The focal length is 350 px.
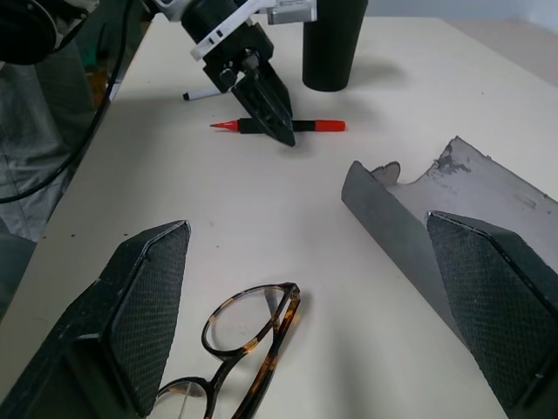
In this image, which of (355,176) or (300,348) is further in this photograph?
(355,176)

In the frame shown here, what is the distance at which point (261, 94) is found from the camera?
296 mm

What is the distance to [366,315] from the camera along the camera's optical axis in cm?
20.5

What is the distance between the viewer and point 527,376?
0.06m

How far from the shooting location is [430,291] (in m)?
0.21

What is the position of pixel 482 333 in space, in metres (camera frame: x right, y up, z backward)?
(0.047, -0.028, -0.077)

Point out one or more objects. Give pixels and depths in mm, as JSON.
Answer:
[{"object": "shorter marker", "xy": [198, 93], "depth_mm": 396}]

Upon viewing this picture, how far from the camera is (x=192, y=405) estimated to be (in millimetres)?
166

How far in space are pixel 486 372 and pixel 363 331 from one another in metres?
0.13

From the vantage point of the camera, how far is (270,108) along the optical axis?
0.978 ft

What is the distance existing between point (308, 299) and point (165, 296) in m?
0.14

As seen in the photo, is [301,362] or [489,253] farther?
[301,362]

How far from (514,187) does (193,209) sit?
0.792 feet

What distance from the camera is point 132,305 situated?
6.3 cm

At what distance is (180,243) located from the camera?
9.1 cm

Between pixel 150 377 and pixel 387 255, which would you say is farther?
pixel 387 255

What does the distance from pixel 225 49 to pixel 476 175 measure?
0.760 feet

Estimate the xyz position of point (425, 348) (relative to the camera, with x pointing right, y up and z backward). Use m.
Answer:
(0.084, -0.078, -0.191)
